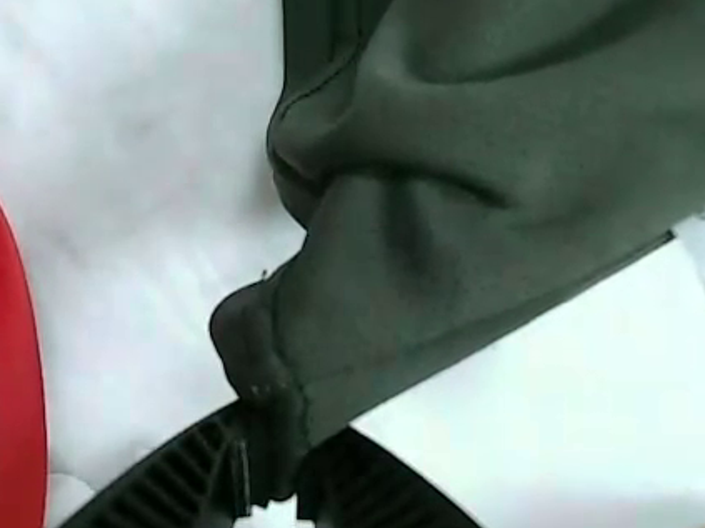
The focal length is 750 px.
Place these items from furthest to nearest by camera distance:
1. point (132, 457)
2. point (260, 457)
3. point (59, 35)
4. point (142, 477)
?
point (132, 457)
point (59, 35)
point (260, 457)
point (142, 477)

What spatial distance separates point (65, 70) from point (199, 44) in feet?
0.106

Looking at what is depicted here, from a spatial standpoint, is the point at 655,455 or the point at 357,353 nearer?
the point at 357,353

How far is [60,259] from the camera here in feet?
0.634

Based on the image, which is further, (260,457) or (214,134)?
(214,134)

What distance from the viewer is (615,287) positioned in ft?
0.657

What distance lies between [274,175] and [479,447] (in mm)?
97

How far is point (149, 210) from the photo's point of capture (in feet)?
0.623

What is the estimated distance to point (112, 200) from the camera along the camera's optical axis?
0.619 feet

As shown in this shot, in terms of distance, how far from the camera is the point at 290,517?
21.9 centimetres

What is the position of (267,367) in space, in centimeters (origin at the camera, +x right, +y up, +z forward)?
(-1.5, -1.8, 13.0)

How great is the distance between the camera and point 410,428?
213mm

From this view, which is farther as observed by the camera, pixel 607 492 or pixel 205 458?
pixel 607 492

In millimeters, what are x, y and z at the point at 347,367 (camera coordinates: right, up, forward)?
(-1, -18, 131)

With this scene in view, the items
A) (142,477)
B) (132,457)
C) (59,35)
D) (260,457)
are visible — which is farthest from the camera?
(132,457)

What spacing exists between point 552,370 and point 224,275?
0.093m

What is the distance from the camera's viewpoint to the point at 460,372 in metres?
0.207

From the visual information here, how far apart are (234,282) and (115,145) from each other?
0.045 m

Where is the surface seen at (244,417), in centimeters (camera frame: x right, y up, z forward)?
(-1.9, -2.7, 12.9)

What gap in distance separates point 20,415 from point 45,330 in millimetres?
49

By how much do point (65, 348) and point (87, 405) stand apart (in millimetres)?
18

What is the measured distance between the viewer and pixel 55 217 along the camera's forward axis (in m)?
0.190

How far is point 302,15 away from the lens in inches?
6.93
